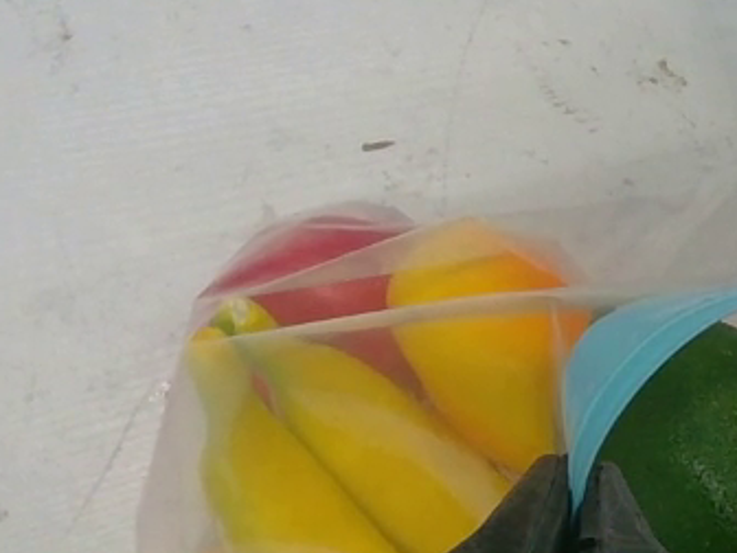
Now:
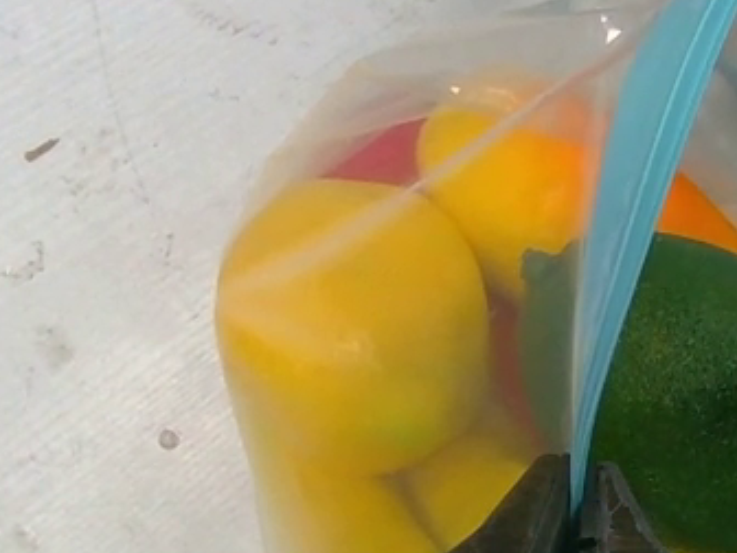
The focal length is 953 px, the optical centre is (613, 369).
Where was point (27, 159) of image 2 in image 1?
[363, 148]
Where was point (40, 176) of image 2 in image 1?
[367, 165]
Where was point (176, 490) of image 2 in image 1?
hidden
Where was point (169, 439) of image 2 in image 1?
hidden
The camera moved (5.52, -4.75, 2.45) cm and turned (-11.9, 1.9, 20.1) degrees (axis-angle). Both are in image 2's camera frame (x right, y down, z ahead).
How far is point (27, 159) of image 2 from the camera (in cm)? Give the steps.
In image 1: (363, 148)
Lens distortion: too large to triangulate
Depth by eye ≈ 32.7 cm
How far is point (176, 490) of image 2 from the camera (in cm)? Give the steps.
In image 1: hidden, so can't triangulate
Depth by eye ≈ 33.5 cm
